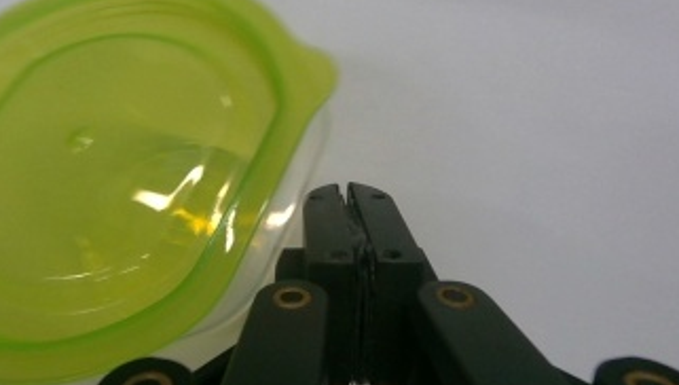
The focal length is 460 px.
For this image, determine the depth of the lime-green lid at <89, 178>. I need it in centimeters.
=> Around 16.2 centimeters.
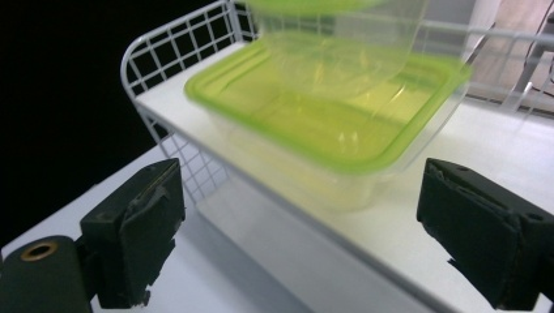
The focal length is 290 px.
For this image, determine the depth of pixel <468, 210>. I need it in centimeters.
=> Around 7.2 centimeters.
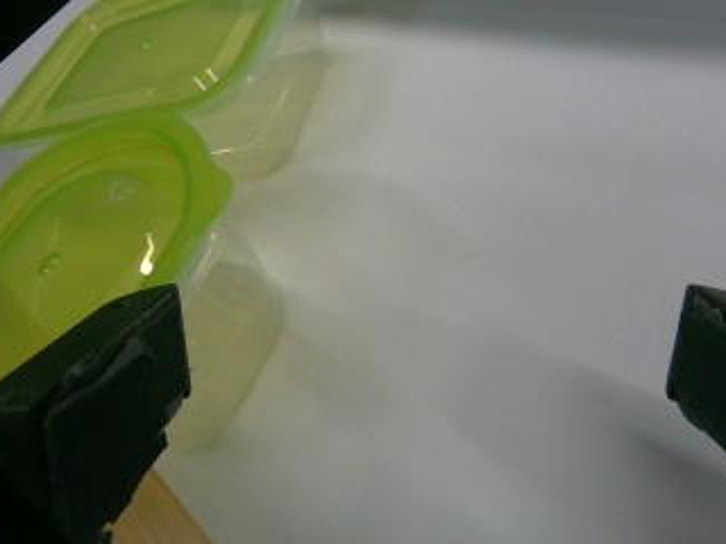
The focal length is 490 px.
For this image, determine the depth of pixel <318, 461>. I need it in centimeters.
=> Around 14.2 centimeters.
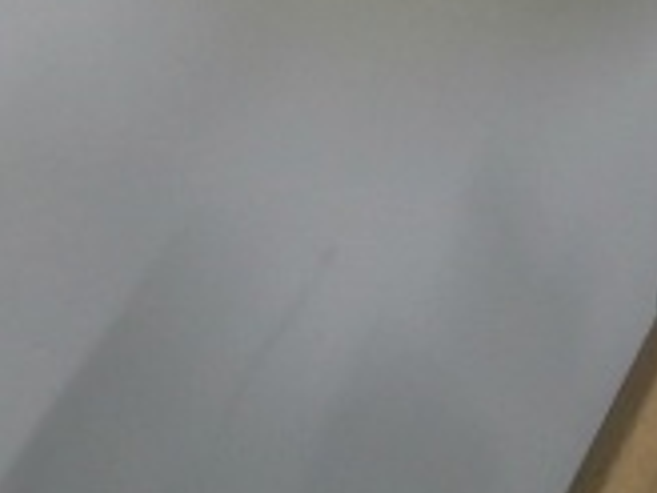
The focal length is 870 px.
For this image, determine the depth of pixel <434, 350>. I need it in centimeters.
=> Around 13.4 centimeters.
